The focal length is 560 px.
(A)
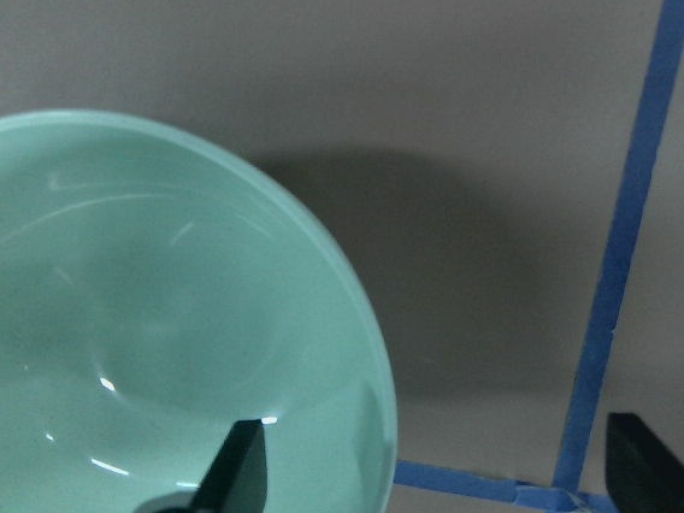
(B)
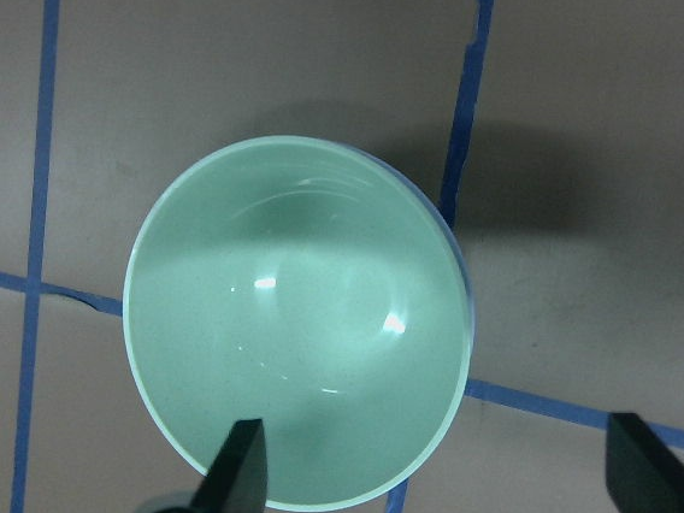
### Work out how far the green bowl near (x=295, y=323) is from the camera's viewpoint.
29 cm

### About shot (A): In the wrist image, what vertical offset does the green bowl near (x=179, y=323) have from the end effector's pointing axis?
up 2 cm

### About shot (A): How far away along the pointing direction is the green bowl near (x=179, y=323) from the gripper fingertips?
3 cm

